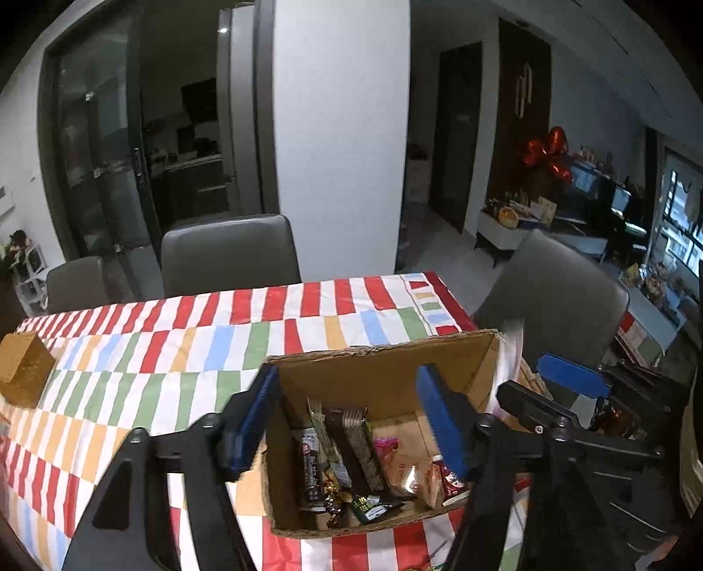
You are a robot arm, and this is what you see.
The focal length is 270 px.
Locate the tablecloth with one point. If it isn't there, say 'none'.
(176, 343)

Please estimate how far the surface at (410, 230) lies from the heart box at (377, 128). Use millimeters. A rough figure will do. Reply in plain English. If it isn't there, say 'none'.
none

Distance of the open cardboard box at (374, 365) from the lens? Use millimeters. A rough figure will do. Reply in plain English. If it isn't there, say 'none'.
Judging by eye, the open cardboard box at (374, 365) is 243mm from the camera.

Give the depth of the surface at (299, 339) relative to the camera. Use millimeters. A rough figure will do. Reply in plain English.
The camera is separated from the surface at (299, 339) by 448mm.

